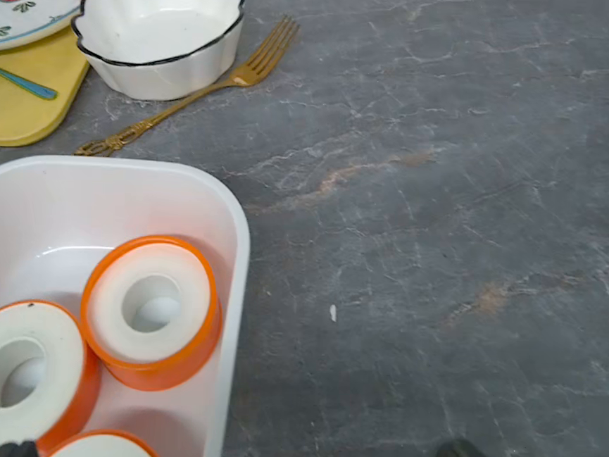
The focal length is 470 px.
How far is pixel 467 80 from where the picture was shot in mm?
379

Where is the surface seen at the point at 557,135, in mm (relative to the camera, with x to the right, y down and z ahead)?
(168, -60, 347)

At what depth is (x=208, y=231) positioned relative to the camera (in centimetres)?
24.6

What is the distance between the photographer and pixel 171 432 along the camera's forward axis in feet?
0.738

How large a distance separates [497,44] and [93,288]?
35.6 cm

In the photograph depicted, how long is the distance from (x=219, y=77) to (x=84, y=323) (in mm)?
221

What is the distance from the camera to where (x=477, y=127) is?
351 millimetres

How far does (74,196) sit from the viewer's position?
0.249m

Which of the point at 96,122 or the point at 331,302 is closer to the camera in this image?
the point at 331,302

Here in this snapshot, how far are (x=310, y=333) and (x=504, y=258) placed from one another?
4.74 inches

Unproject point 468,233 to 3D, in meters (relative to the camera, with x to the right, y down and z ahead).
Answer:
(0.095, 0.002, 0.301)

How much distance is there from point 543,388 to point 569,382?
0.014 metres

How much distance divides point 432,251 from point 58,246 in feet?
0.737

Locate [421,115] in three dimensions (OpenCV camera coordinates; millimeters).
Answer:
(82, -78, 357)

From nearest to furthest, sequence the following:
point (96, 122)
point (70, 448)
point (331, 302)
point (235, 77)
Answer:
point (70, 448) → point (331, 302) → point (96, 122) → point (235, 77)

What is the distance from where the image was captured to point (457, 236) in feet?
0.980

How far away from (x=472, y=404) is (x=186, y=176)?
0.173 meters

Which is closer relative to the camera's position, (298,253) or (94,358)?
(94,358)

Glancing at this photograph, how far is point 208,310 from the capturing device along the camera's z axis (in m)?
0.232

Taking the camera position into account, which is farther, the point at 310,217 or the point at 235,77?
the point at 235,77

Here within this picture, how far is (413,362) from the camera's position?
256 millimetres

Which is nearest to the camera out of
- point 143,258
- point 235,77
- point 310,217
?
point 143,258

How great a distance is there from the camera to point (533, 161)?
33.4 cm
